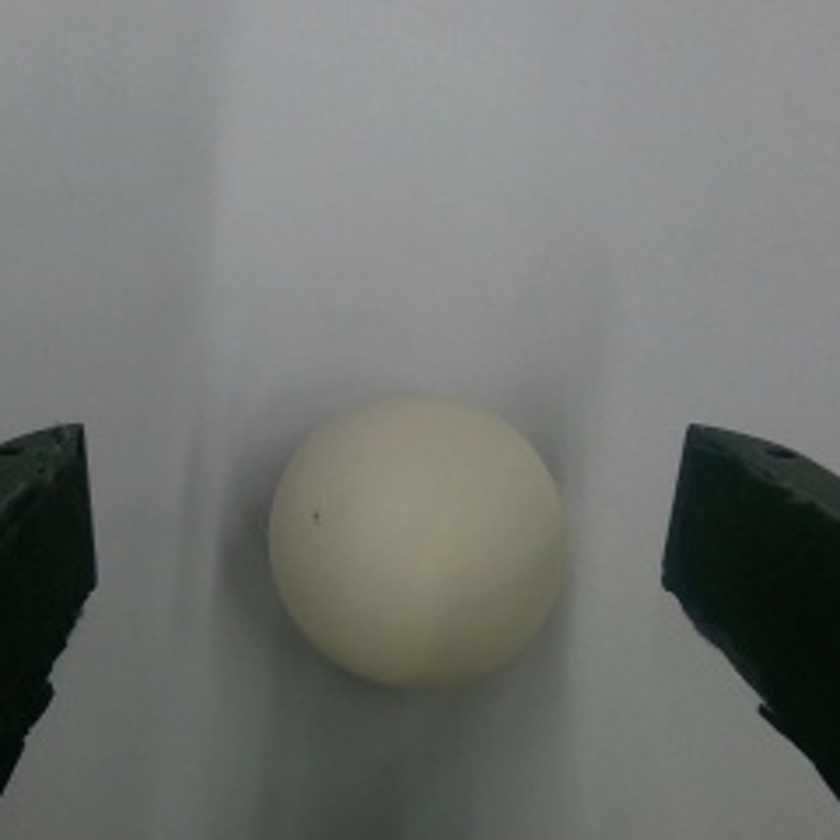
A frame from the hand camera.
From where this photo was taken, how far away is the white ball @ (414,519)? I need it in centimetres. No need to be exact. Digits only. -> 9
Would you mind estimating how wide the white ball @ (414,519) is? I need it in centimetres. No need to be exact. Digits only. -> 4
